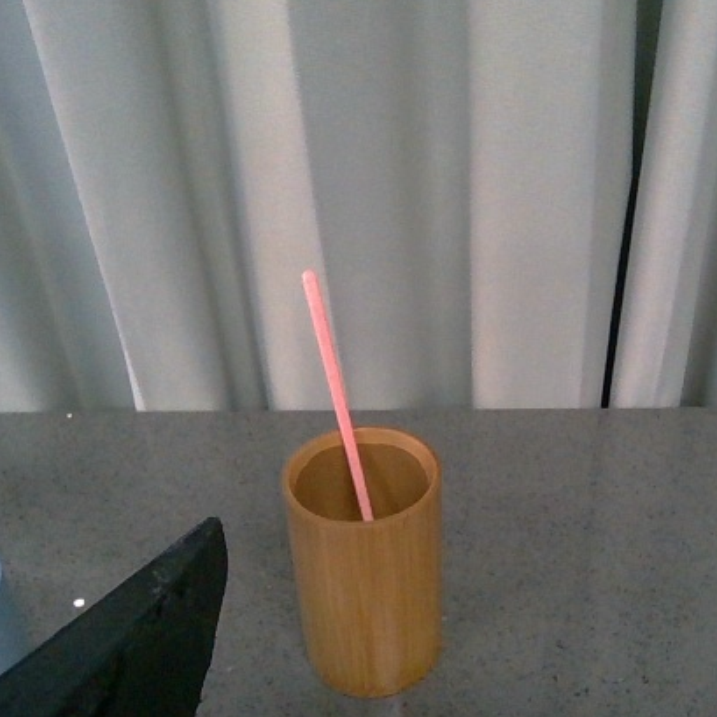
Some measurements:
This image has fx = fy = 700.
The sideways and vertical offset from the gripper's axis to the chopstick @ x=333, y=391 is 6.8cm left and 12.5cm down.
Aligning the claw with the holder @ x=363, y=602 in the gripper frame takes 4.8cm left and 19.9cm down.
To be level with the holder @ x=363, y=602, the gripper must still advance 17.0cm.
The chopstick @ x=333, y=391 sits 28.7cm from the gripper's fingertips.
